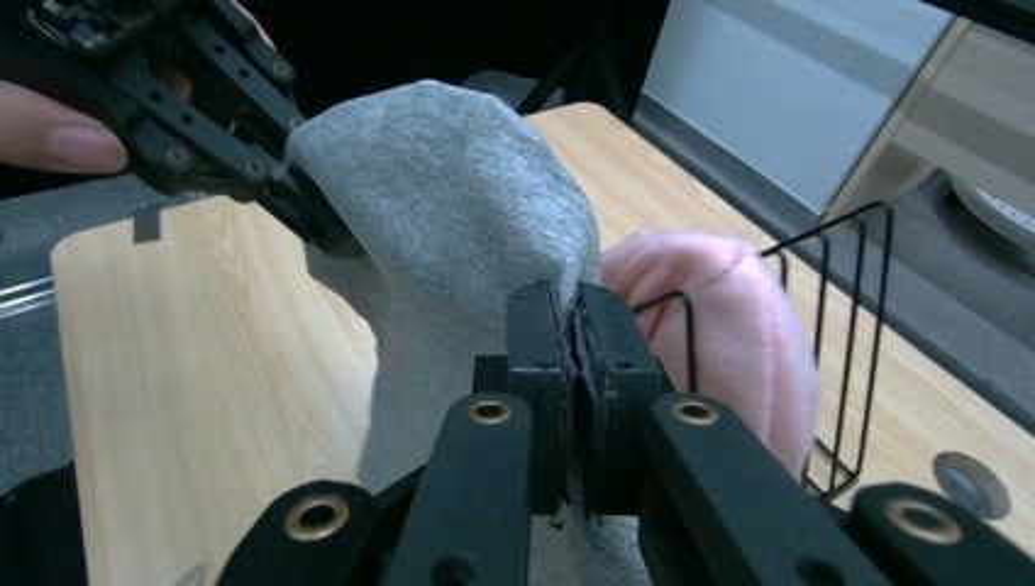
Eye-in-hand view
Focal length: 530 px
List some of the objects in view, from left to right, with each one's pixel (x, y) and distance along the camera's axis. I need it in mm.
1. black tripod: [587, 72]; 1557 mm
2. pink cloth: [753, 350]; 216 mm
3. black wire basket: [833, 274]; 1387 mm

